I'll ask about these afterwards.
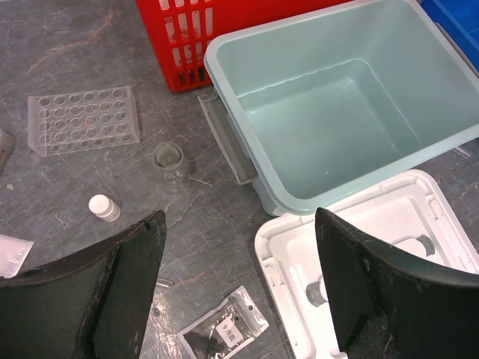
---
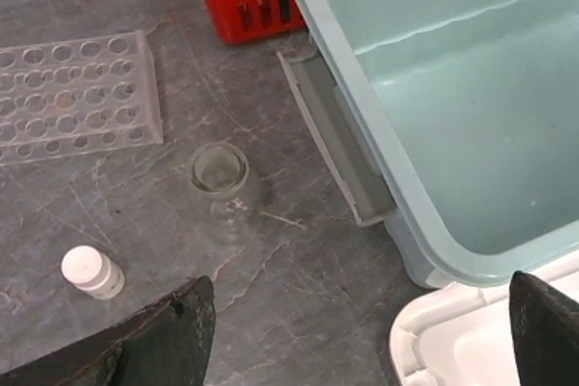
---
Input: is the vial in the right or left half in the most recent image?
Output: left
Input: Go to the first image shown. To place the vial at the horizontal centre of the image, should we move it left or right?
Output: right
